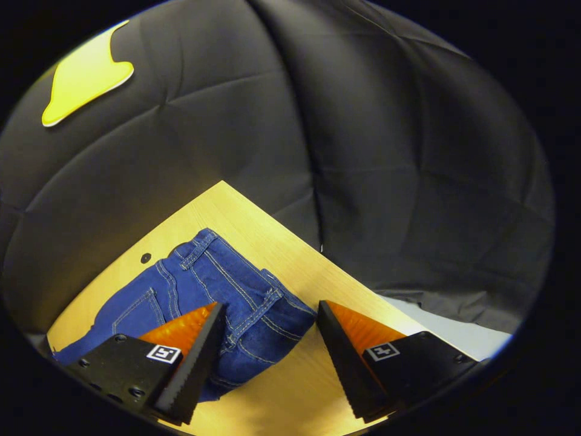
Say the depth of the spot at pixel (341, 196). I need it in centimeters. Answer: about 52.8 cm
What's the spatial distance between the spot at pixel (417, 172) and the spot at pixel (157, 100), in centimeters? Answer: about 56.3 cm
Find the depth of the spot at pixel (125, 108). I need it in centimeters. Answer: about 18.5 cm
Please tell me whether the spot at pixel (157, 100) or the spot at pixel (417, 172) is farther from the camera. Answer: the spot at pixel (417, 172)
